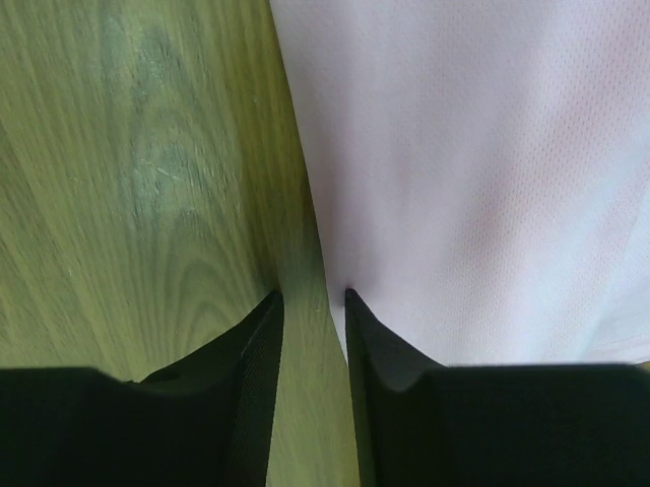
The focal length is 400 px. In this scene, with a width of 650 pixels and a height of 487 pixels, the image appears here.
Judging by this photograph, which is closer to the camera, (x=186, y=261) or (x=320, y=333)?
(x=186, y=261)

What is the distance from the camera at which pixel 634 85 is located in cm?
11.2

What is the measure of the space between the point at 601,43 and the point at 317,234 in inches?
3.82

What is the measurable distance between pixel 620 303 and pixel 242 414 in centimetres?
17.8

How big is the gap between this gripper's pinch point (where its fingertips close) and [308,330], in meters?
0.022

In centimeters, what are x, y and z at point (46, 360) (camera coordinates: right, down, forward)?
(-11.2, 4.6, 15.6)

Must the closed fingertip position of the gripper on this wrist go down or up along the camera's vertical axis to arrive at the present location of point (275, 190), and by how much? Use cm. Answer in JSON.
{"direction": "up", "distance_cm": 3.7}

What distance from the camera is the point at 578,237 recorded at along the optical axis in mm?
143

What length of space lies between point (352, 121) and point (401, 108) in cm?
1.4

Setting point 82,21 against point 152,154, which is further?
point 152,154

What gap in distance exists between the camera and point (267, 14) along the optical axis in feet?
0.319

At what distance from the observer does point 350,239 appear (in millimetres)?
132

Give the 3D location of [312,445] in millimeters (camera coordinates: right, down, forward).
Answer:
(-9, 111, 220)

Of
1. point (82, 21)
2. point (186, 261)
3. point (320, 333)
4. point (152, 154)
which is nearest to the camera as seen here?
point (82, 21)

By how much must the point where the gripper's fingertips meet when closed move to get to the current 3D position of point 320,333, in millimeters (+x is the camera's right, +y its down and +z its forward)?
(3, 17, 18)

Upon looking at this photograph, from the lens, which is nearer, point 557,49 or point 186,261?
point 557,49

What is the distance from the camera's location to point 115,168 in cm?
11.5

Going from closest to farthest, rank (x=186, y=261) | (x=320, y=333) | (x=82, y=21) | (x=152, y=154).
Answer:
(x=82, y=21) → (x=152, y=154) → (x=186, y=261) → (x=320, y=333)

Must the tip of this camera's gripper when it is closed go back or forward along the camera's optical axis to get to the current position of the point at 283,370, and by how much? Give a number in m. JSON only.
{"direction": "forward", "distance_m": 0.029}

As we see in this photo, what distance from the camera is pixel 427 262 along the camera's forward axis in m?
0.141

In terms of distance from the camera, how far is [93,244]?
12.8 cm

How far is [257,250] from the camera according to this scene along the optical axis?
0.453ft

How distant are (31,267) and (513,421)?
150 millimetres

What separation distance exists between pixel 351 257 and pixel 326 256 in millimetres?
10

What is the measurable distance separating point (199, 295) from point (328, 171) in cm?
6.8

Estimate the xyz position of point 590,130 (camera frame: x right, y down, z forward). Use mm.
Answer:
(79, -35, 118)

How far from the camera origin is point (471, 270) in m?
0.148
